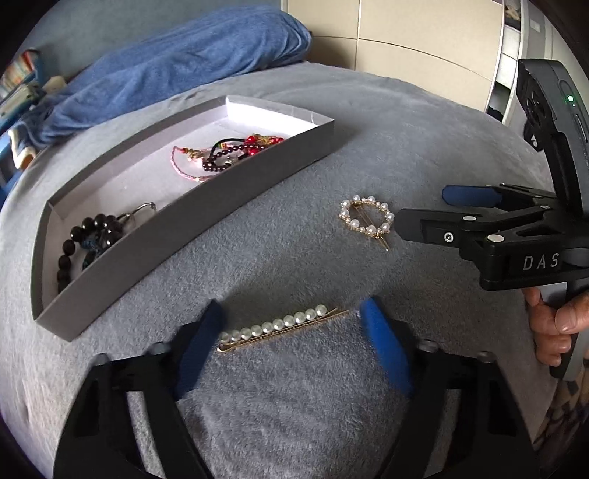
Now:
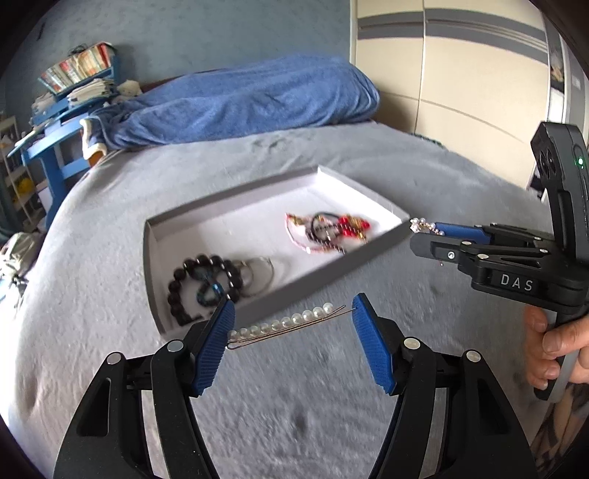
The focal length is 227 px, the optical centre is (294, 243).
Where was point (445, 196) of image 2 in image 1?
[387, 113]
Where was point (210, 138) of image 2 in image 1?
[133, 108]
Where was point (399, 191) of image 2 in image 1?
[328, 110]
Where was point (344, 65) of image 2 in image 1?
[270, 11]
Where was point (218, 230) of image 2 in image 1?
[115, 190]
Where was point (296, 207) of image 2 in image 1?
[198, 143]
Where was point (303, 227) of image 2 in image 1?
[200, 160]
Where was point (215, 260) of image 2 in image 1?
[100, 220]
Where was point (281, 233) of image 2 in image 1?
[177, 173]
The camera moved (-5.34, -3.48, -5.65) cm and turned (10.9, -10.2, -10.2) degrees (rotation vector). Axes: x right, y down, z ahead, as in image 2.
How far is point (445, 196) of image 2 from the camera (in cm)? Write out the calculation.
In image 1: (387, 113)
Lens distortion: too large to triangulate
Depth by eye ~ 38.3 cm
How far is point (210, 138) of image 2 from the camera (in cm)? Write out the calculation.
In image 1: (133, 108)
Lens distortion: too large to triangulate
Depth by eye ~ 79.1 cm
